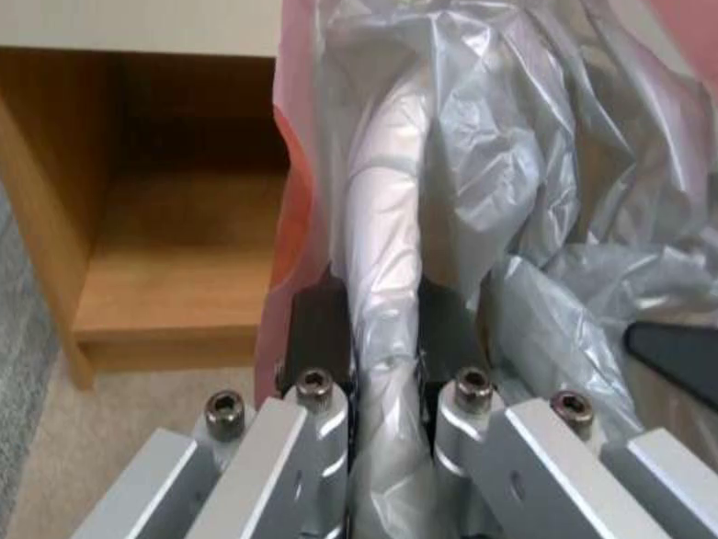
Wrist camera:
**Question:** I'd like the distance from the camera to the garbage bag at pixel x=382, y=244. [metres] Reply in plain English.
**Answer:** The z-distance from the camera to the garbage bag at pixel x=382, y=244 is 0.113 m.

**Question:** What's the camera's distance to the spot at x=408, y=53? [metres] Reply in plain English.
**Answer:** The spot at x=408, y=53 has a depth from the camera of 0.130 m.

**Question:** So how far away from us is the spot at x=632, y=139 in this picture? [metres] Reply in plain English.
**Answer:** The distance between the lens and the spot at x=632, y=139 is 0.152 m.

**Question:** In this picture, how far from the camera is the spot at x=410, y=317? [metres] Reply in plain English.
**Answer:** The picture puts the spot at x=410, y=317 at a depth of 0.110 m.

**Question:** Could you work out the distance between the spot at x=632, y=139 and the garbage bag at pixel x=382, y=244? [metres] Reply in plain English.
**Answer:** The actual distance between the spot at x=632, y=139 and the garbage bag at pixel x=382, y=244 is close to 0.096 m.

**Question:** From where this photo was taken, how far away is the spot at x=320, y=313? [metres] Reply in plain English.
**Answer:** The z-distance from the camera to the spot at x=320, y=313 is 0.116 m.

**Question:** depth of the spot at x=139, y=71
[metres] Reply in plain English.
**Answer:** Seen from the camera, the spot at x=139, y=71 lies at a depth of 0.567 m.

